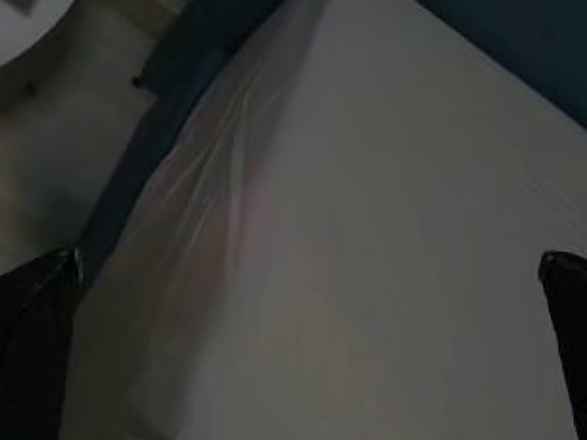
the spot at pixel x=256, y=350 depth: 0.446 m
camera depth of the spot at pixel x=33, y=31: 0.445 m
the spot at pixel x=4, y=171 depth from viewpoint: 0.859 m
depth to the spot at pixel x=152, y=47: 1.031 m
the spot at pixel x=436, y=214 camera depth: 0.589 m
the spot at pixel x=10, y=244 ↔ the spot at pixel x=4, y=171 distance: 0.085 m
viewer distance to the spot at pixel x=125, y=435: 0.410 m
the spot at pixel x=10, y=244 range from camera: 0.844 m
